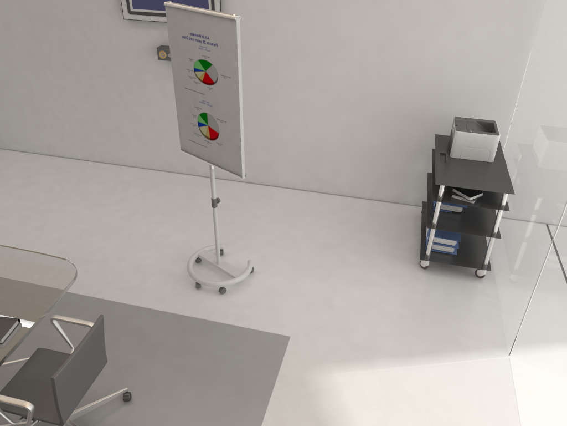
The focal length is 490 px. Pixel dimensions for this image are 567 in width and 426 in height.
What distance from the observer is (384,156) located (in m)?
4.90

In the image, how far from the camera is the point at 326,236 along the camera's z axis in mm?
4614

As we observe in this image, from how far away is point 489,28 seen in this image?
4.07 meters

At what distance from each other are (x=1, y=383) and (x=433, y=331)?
9.73 ft

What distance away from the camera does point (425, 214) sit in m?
4.71

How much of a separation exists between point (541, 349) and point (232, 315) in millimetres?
2070

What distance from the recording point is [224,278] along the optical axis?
4.09 m

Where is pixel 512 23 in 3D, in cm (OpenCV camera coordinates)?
(187, -155, 401)

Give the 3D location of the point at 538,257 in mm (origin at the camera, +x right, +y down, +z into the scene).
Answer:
(1608, 278, 3096)

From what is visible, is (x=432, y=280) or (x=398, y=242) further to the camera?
(x=398, y=242)

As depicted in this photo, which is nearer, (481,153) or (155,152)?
(481,153)

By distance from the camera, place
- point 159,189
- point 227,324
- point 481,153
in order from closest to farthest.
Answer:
point 227,324 → point 481,153 → point 159,189

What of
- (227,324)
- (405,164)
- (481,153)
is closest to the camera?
(227,324)

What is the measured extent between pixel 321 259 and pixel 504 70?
2255mm

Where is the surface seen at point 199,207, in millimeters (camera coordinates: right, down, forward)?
(-863, -54, 5016)

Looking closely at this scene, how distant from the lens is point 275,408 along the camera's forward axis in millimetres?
3047

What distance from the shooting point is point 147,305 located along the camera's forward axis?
150 inches

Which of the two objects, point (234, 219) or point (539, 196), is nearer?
point (539, 196)

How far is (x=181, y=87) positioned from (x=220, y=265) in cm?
146

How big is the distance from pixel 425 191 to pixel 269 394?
277 centimetres

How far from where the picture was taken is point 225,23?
114 inches

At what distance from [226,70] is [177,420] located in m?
2.16

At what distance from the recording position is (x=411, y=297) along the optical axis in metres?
3.92
